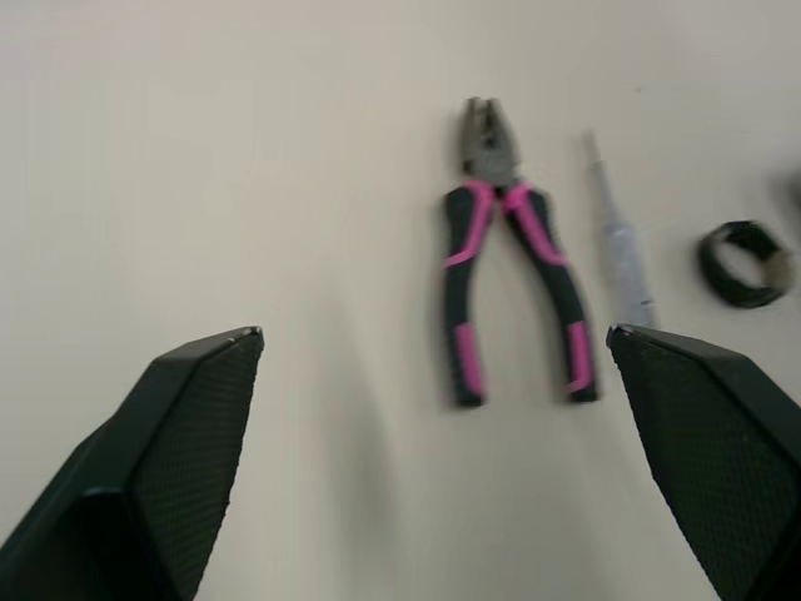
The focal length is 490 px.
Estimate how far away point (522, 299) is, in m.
0.231
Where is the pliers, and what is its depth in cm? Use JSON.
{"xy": [488, 153], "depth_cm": 23.9}
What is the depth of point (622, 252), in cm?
24.5
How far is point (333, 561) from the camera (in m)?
0.177
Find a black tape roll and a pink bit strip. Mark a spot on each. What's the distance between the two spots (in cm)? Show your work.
Black tape roll: pixel (746, 234), depth ~ 24.2 cm
Pink bit strip: pixel (516, 200), depth ~ 22.4 cm
Gap across the image ~ 12.1 cm
Depth gap = 24.2 - 22.4 = 1.8 cm
Distance = sqrt(gap across the image**2 + depth gap**2) = sqrt(12.1**2 + 1.8**2) = 12.2 cm
